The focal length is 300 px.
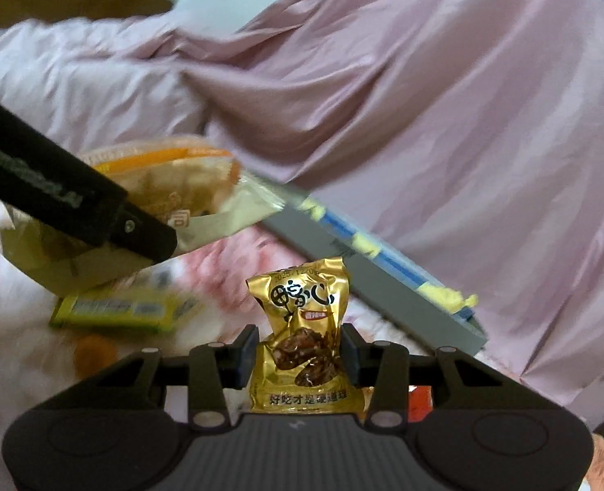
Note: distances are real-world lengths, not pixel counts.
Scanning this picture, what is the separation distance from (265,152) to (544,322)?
25.33 inches

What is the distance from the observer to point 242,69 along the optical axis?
1.833 ft

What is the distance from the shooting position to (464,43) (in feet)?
1.379

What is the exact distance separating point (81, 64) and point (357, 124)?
450mm

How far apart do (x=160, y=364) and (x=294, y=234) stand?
23.2 cm

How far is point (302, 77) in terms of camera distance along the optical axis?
49.6 centimetres

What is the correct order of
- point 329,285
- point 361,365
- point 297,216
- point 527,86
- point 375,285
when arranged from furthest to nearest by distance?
1. point 527,86
2. point 297,216
3. point 375,285
4. point 329,285
5. point 361,365

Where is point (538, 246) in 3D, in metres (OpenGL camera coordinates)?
(0.420, 0.003, -0.415)

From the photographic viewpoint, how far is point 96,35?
46.2cm

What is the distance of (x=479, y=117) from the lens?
46.3 cm

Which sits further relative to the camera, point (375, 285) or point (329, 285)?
point (375, 285)

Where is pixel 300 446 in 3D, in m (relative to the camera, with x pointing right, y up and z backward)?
(0.000, -0.036, -0.045)

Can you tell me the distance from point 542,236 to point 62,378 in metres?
0.655

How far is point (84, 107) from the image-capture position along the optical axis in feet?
0.988

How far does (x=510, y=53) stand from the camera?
417 millimetres

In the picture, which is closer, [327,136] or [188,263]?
[188,263]

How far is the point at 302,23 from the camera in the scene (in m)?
0.484

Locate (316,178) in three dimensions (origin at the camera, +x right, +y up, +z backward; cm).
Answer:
(2.9, 13.1, -57.7)

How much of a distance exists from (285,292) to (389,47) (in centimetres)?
52.7

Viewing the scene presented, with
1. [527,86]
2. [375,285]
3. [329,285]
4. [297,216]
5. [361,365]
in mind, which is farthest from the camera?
[527,86]

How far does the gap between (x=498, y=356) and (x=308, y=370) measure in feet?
1.744

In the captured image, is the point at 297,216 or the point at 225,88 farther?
the point at 225,88

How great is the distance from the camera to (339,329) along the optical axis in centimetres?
13.3
